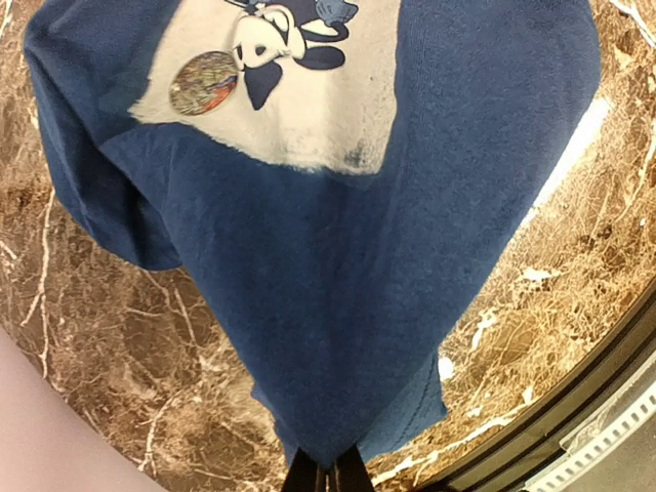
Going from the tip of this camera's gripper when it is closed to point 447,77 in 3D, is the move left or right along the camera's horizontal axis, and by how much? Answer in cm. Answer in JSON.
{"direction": "right", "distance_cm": 5.3}

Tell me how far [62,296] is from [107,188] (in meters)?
0.169

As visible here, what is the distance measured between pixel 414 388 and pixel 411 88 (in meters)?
0.120

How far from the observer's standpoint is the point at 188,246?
14.9cm

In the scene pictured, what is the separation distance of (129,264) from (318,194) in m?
0.169

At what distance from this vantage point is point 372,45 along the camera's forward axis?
5.74 inches

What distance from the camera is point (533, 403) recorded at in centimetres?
20.8

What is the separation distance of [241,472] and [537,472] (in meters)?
0.271

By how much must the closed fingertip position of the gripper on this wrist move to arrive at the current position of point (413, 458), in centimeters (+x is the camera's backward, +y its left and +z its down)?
(-14.6, -7.2, 11.4)

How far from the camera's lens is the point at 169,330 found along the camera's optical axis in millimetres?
249

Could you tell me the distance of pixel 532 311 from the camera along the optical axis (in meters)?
0.193

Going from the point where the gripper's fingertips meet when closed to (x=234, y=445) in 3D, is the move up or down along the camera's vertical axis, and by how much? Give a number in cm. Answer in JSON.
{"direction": "down", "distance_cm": 12.0}

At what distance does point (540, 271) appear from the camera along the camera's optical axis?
0.186 meters

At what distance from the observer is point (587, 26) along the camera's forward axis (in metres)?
0.118

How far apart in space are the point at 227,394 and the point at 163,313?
0.263 feet

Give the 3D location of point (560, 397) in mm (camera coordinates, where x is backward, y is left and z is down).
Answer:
(-204, -180, 112)

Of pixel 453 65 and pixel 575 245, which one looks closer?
pixel 453 65

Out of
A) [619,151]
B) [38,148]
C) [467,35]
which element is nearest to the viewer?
[467,35]

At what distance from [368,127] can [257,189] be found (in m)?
0.059

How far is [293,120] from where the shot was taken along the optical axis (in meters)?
0.162

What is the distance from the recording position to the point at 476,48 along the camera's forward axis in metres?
0.128

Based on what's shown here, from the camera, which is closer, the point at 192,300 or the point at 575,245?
the point at 575,245

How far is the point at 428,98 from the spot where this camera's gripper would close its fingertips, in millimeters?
132

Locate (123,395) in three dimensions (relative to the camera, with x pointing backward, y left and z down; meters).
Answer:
(-0.285, 0.190, 0.144)

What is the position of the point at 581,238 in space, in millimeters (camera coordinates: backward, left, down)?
(-176, -162, -5)

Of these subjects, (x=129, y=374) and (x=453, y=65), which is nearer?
(x=453, y=65)

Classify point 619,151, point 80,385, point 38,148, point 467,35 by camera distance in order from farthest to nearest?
point 80,385 → point 38,148 → point 619,151 → point 467,35
